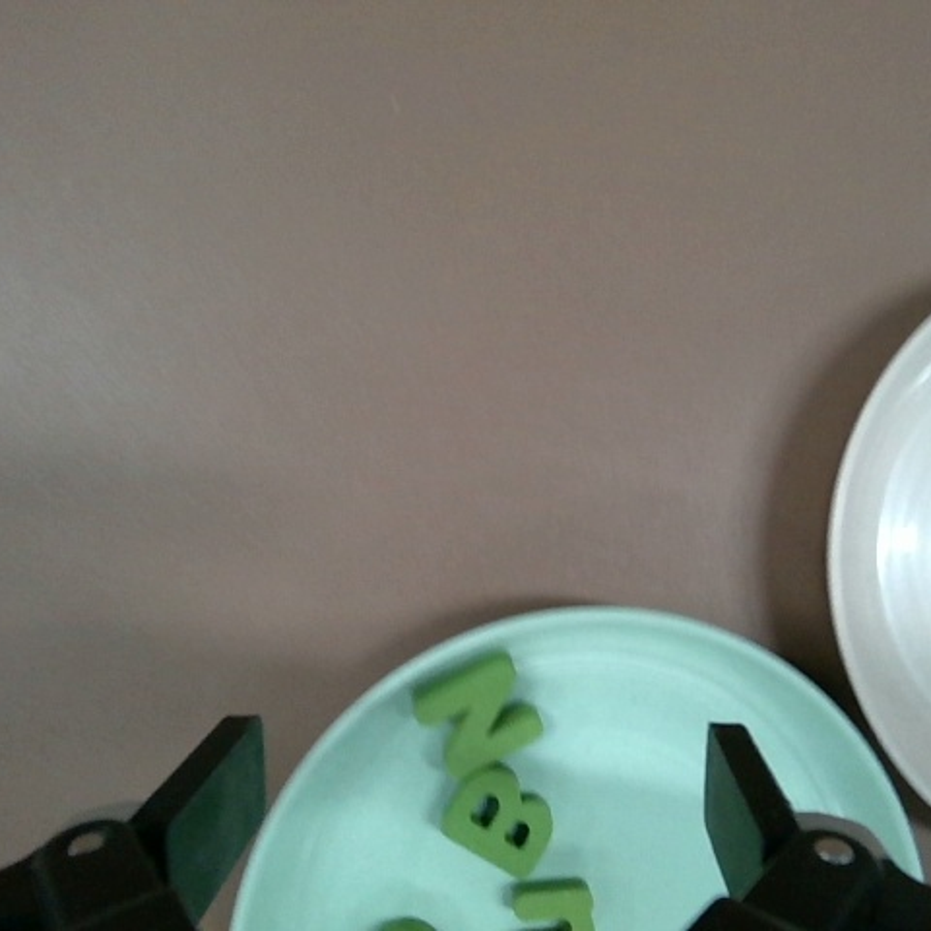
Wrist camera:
1. Please state the horizontal and vertical adjustment that aligns the gripper's axis with the green plate at (353, 854).
left by 4.1cm, down by 5.1cm
2. Before grasping the green letter at (499, 823), what lateral and vertical alignment move is needed?
right by 0.0cm, down by 4.1cm
3. Estimate how much forward motion is left before the fingertips come level with the green plate at (353, 854).
4.6cm
4. How far away along the pointing direction is the green letter at (499, 823) from the gripper fingertips?
4.5cm
